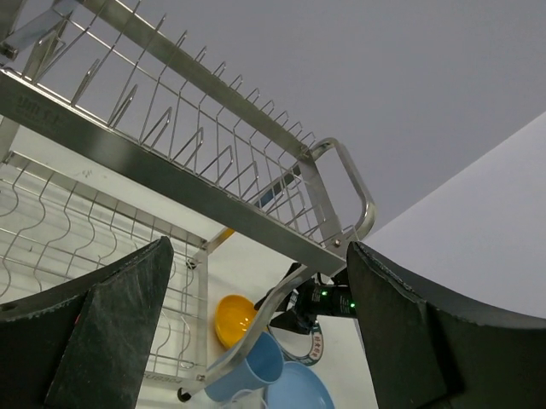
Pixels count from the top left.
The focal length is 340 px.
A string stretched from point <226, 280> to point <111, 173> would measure 34.9 cm.
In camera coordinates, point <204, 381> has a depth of 50.1 cm.
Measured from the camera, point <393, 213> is 115.2 cm away.
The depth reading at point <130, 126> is 80.5 cm.
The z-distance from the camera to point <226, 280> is 77.2 cm.
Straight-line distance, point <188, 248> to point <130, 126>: 33.2 cm.
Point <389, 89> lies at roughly 83.6 cm from the camera.
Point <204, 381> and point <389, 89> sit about 76.4 cm from each other.
